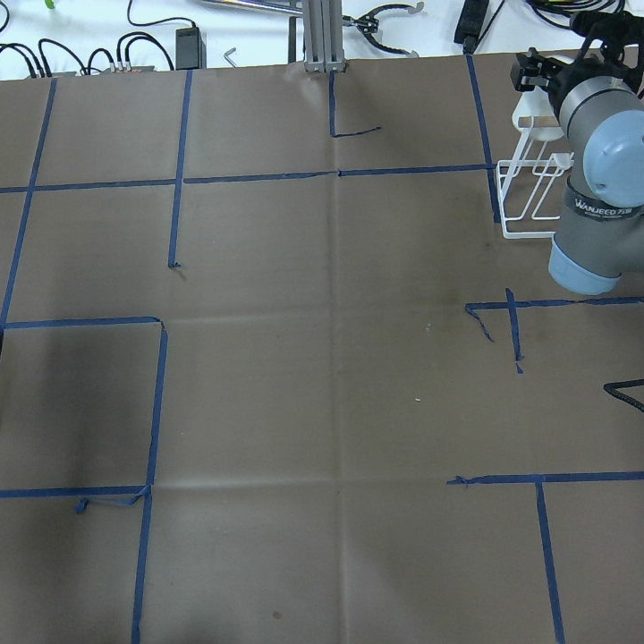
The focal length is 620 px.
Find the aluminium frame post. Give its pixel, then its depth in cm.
(322, 19), 97.2 cm
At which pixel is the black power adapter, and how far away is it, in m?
(190, 49), 1.200 m
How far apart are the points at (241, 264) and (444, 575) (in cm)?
50.4
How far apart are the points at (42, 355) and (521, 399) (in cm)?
65.9
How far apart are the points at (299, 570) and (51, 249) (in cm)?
59.7
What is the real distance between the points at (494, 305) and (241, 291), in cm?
36.1
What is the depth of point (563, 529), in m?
0.749
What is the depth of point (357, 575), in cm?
74.1
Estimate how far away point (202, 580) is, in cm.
74.7
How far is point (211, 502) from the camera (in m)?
0.787
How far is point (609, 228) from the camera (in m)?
0.617
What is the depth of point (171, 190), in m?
0.989
